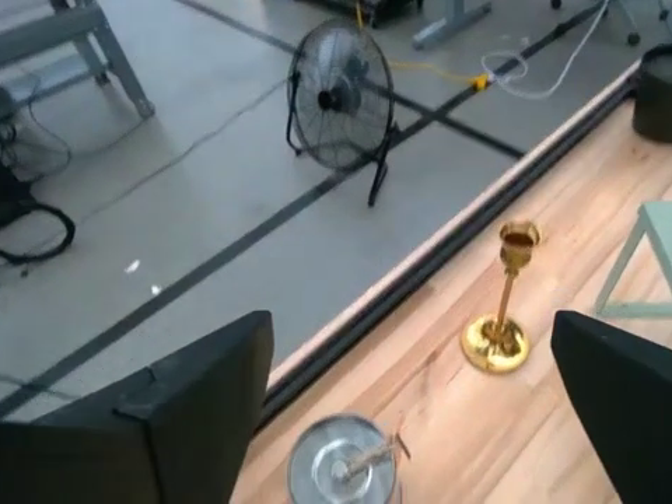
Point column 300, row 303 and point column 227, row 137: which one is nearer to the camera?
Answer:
point column 300, row 303
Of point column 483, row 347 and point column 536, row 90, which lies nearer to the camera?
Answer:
point column 483, row 347
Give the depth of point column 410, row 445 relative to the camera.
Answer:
about 0.39 m
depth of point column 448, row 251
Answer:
about 0.52 m
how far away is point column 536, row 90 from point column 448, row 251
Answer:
about 2.23 m
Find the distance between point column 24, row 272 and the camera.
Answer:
about 1.88 m
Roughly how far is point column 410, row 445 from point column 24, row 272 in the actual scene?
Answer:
about 1.96 m
